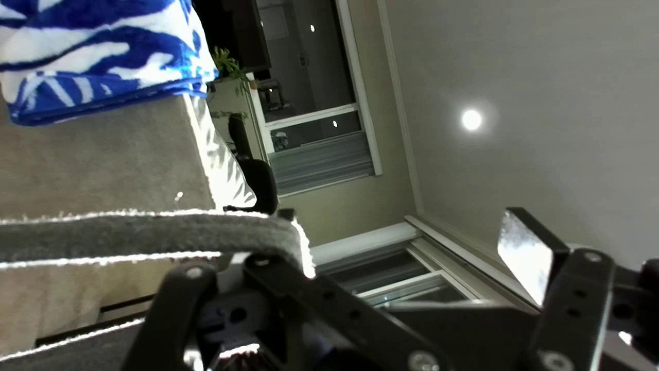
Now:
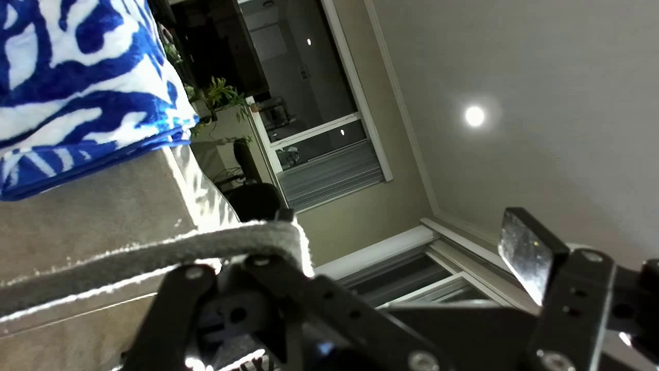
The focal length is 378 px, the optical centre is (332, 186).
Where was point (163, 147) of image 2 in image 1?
[184, 94]
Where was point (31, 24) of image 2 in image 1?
out of view
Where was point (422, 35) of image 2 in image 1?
[430, 34]
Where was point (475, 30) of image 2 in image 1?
[484, 34]
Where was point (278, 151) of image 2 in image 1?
[271, 132]
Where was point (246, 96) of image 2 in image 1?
[247, 71]
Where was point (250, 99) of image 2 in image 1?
[250, 75]
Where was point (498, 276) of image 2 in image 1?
[474, 276]
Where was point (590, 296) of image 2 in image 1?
on the gripper
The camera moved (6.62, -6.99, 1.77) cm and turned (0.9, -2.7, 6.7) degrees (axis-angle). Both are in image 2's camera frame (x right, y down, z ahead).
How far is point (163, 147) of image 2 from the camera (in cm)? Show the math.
In image 1: (184, 94)
Lens distortion: small
With the camera's turn undone = (184, 94) rotated by (-0.9, 2.7, -6.7) degrees = (195, 118)
Parallax in x = 195 - 163 = 32 px
Pixels from centre = 195 - 332 = -137 px
Depth = (focal length * move right - pixels from centre * move ahead) / parallax = (378 * 6.62 - (-137) * 1.77) / 32 = (2502.36 - (-242.49)) / 32 = 2744.85 / 32 = 85.8 cm
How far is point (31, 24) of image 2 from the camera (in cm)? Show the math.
In image 1: out of view, so can't triangulate
Depth: about 73.9 cm
